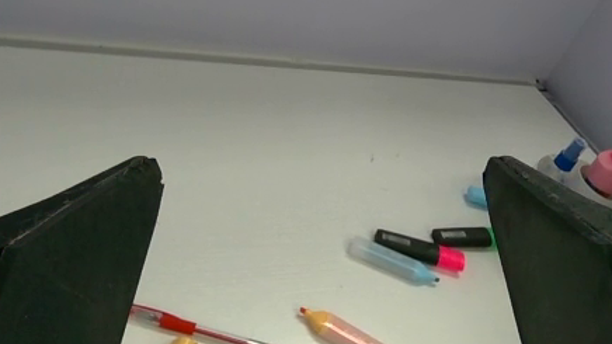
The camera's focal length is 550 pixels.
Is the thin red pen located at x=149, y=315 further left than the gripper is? Yes.
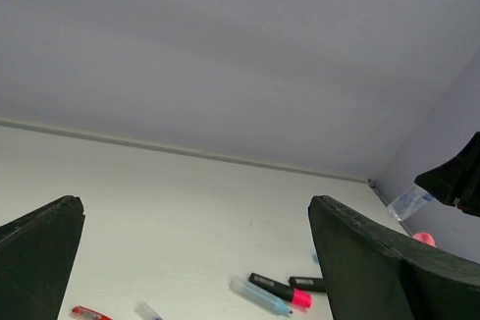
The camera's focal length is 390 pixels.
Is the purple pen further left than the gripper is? Yes.
